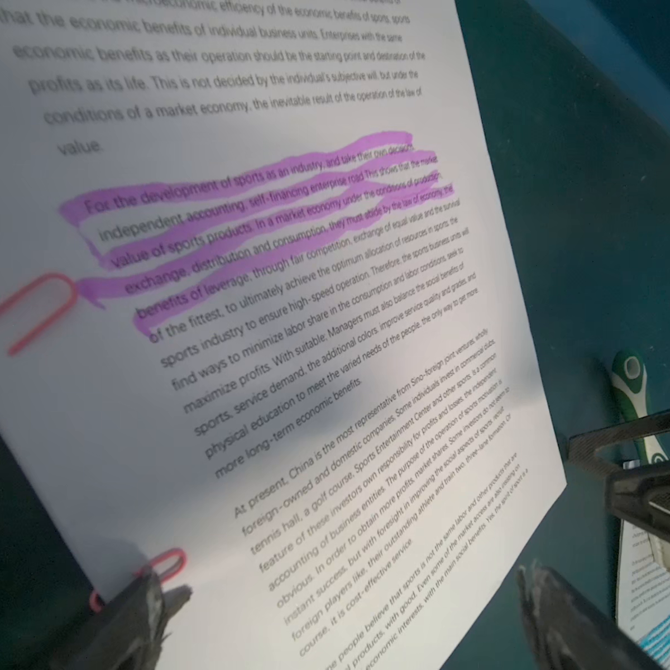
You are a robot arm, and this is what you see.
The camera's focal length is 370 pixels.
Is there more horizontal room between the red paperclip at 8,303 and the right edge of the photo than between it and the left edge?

Yes

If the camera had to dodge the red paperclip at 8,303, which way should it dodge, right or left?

Right

